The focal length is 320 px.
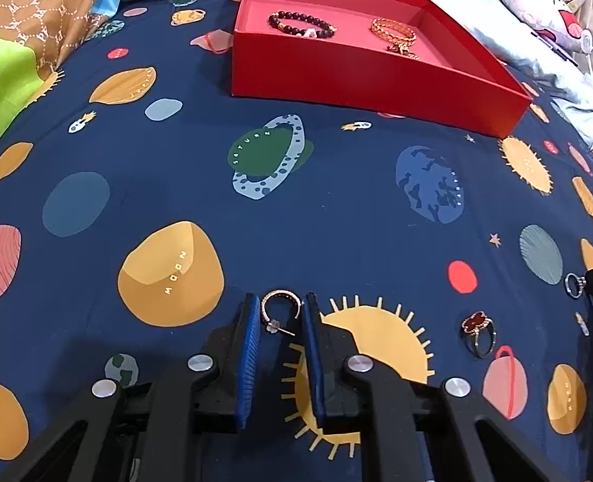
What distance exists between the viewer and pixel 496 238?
0.175 meters

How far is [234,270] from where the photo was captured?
13.5 centimetres

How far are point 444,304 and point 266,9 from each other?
0.340 meters

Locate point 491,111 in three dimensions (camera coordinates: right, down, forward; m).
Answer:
(0.159, -0.100, 0.207)

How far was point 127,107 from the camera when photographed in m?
0.177

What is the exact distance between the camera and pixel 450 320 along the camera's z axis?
142 millimetres

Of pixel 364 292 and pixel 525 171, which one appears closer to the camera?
pixel 364 292

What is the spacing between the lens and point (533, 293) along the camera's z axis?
0.523 ft

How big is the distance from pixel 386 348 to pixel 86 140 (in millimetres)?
200

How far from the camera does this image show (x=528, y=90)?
0.345m

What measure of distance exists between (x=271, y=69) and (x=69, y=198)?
0.141 metres

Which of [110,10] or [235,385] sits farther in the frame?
[110,10]

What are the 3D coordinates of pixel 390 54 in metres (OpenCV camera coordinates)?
(0.060, -0.115, 0.169)

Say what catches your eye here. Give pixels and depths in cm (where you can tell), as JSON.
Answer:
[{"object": "bed", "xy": [332, 204], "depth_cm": 16.2}, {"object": "hoop earring", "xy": [278, 304]}]

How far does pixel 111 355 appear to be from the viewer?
0.345 feet

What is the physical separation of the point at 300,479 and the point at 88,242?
0.137 m

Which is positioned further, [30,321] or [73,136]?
[73,136]

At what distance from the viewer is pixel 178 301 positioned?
12.3 cm
